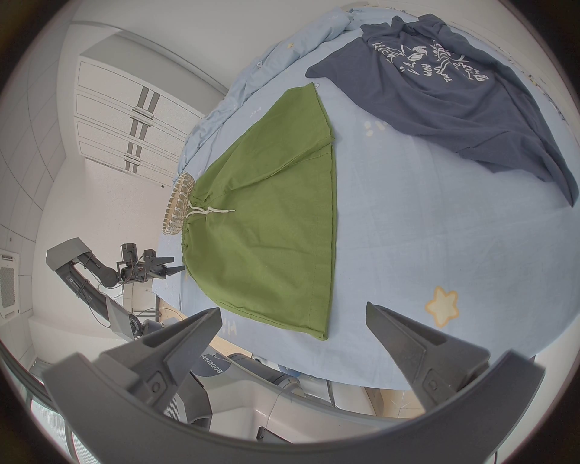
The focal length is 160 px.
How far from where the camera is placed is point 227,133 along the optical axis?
56.1 centimetres

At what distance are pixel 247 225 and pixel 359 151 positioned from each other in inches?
9.01

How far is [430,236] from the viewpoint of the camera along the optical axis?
0.402 feet

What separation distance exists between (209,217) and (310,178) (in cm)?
28.5

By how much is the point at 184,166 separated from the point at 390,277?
4.561 feet

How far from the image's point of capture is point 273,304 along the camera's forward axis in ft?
0.694

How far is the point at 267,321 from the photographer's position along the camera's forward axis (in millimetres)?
212

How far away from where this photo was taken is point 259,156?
11.50 inches

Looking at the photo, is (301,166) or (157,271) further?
(157,271)

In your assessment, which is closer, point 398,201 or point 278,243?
point 398,201

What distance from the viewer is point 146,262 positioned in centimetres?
37.3

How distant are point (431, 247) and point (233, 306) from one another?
29.6 cm

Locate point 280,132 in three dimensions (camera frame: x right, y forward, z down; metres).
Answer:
(-0.018, 0.289, -0.206)

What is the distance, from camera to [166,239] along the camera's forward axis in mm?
820

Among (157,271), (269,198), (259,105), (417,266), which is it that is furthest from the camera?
(259,105)

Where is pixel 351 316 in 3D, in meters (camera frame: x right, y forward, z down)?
(0.068, 0.152, 0.092)

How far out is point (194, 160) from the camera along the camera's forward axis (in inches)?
33.53

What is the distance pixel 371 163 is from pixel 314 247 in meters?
0.133

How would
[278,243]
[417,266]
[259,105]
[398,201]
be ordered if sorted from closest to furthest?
[417,266] < [398,201] < [278,243] < [259,105]

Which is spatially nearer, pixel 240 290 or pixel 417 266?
pixel 417 266

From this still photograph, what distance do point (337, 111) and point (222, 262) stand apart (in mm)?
370

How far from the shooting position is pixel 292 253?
0.217 metres

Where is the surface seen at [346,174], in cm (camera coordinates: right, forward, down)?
(7.7, 19.8, -7.9)
